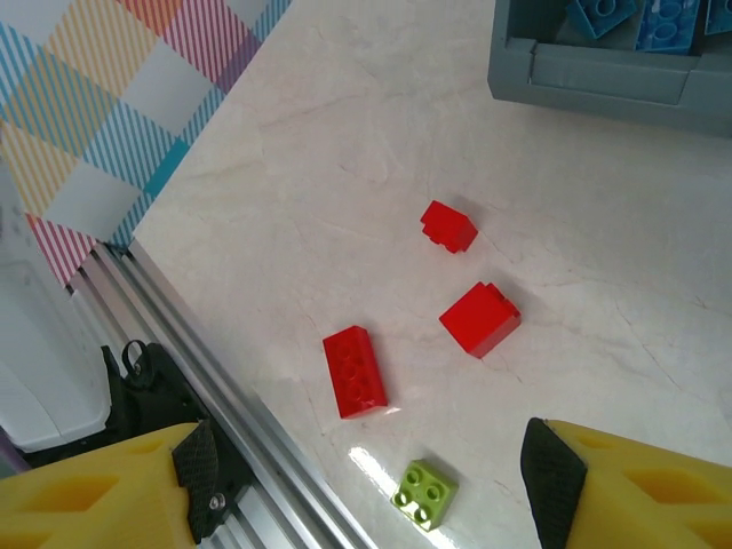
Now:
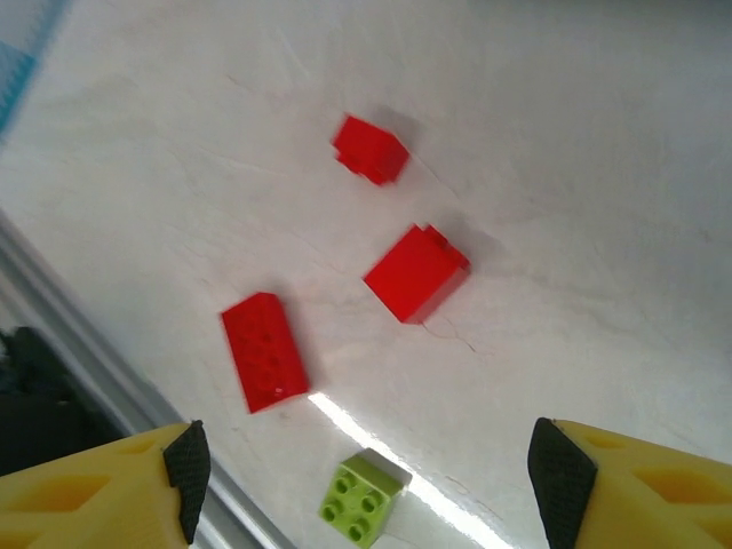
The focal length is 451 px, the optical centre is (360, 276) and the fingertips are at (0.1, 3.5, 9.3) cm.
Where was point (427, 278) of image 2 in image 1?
[487, 321]
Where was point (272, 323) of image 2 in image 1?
[364, 350]
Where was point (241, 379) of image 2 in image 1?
[336, 392]
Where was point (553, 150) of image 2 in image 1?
[586, 235]
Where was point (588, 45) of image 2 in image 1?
[616, 160]
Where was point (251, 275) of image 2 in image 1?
[346, 314]
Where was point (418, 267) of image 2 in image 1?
[481, 312]
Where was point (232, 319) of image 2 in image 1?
[331, 345]
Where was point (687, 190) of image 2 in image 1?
[689, 270]
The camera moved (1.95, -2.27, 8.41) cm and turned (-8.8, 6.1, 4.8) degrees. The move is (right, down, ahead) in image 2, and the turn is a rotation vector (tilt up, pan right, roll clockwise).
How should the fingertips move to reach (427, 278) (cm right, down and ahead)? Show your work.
In image 1: (487, 321)
Lens distortion: small
With the camera's turn undone = (487, 321) rotated by (8.8, -6.1, -4.8) degrees = (437, 243)
Shift in y = 243 − 278 = -35 px
Pixels from centre = 243 − 276 = -33 px
Depth = (focal length × move down − pixels from centre × move ahead) / shift = (451 × (-2.27) − (-33) × 8.41) / (-35) = (-1023.77 − (-277.53)) / (-35) = -746.24 / (-35) = 21.3 cm
Right of the camera = (x − centre x) × depth / focal length = (427 − 360) × 21.3 / 451 = 3.2 cm
Down from the camera = (y − centre y) × depth / focal length = (278 − 276) × 21.3 / 451 = 0.1 cm
Offset = (right, down, depth) − fingertips = (3.2, 0.1, 21.3) − (0.1, 3.5, 9.3) = (3.1, -3.4, 12.0) cm
Between the fingers? no
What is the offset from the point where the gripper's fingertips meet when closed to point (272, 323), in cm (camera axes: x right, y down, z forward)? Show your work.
In image 1: (364, 350)
Lens distortion: small
With the camera's turn undone = (364, 350) rotated by (8.8, -6.1, -4.8) degrees = (319, 282)
Shift in x = 319 − 272 = 47 px
Pixels from centre = 319 − 360 = -41 px
Depth = (focal length × move right − pixels from centre × move ahead) / shift = (451 × 1.95 − (-41) × 8.41) / 47 = (879.45 − (-344.81)) / 47 = 1224.26 / 47 = 26.0 cm
Right of the camera = (x − centre x) × depth / focal length = (272 − 360) × 26.0 / 451 = -5.1 cm
Down from the camera = (y − centre y) × depth / focal length = (323 − 276) × 26.0 / 451 = 2.7 cm
Offset = (right, down, depth) − fingertips = (-5.1, 2.7, 26.0) − (0.1, 3.5, 9.3) = (-5.2, -0.8, 16.7) cm
Between the fingers? no
